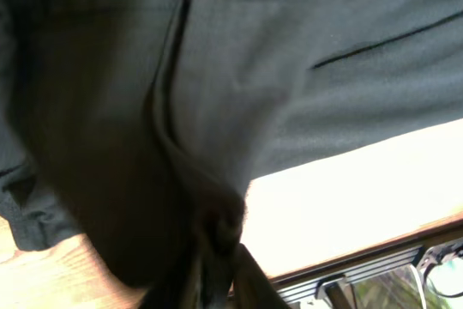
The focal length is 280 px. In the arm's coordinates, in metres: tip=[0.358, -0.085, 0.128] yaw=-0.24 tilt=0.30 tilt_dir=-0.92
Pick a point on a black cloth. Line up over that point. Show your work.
Black cloth: pixel (162, 99)
Spot straight below the gripper: (177, 100)
Error right in the image ≈ -0.010 m
Error up in the image ≈ 0.001 m
Image right, in the arm's axes = (cos(yaw), sin(yaw)) = (cos(-0.24), sin(-0.24)) = (0.971, -0.238)
Image up, in the arm's axes = (-sin(yaw), cos(yaw)) = (0.238, 0.971)
Move = error right × image right + error up × image up = -0.010 × (0.971, -0.238) + 0.001 × (0.238, 0.971) = (-0.009, 0.003) m
Goal = tip + move = (0.358, -0.085) + (-0.009, 0.003) = (0.349, -0.082) m
Length of the move = √((-0.009)² + 0.003²) = 0.009 m
Already lined up (within 0.02 m)? 0.009 < 0.02, so yes
